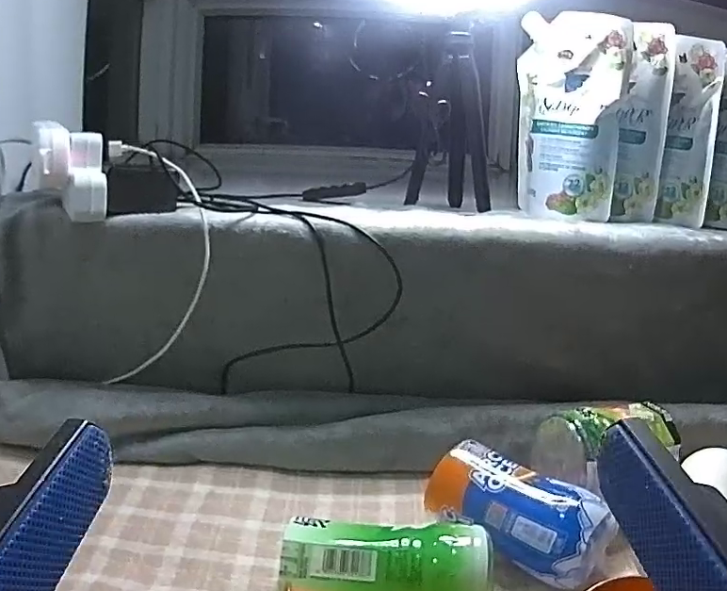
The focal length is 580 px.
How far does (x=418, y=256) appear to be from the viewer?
459 mm

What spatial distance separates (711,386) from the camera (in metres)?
0.504

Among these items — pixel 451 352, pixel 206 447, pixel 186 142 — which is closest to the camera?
pixel 206 447

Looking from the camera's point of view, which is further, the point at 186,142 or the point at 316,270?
the point at 186,142

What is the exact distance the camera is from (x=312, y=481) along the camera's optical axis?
0.448 metres

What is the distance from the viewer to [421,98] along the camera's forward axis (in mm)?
502

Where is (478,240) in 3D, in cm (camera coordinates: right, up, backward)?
(9.3, 4.3, -46.0)

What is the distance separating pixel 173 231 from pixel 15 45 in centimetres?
32.1

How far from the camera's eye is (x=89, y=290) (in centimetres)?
46.2

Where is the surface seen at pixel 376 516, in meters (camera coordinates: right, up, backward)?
(0.010, -0.165, -0.411)

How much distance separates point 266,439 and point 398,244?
189 mm

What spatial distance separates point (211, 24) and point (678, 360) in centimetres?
109.8

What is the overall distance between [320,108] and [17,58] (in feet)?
2.493

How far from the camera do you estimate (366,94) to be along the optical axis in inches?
47.11

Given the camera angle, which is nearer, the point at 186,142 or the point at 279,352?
the point at 279,352

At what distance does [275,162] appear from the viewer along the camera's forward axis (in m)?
1.193

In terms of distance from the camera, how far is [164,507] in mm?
393

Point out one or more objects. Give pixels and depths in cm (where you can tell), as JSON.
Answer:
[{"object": "checked tablecloth", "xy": [177, 533], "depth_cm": 36.8}, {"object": "green can", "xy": [395, 561], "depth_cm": 29.1}, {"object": "ring light tripod", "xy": [452, 126]}, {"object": "grey blanket", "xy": [412, 288], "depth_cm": 46.6}, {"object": "blue-orange bottle", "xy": [518, 513], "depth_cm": 33.7}]
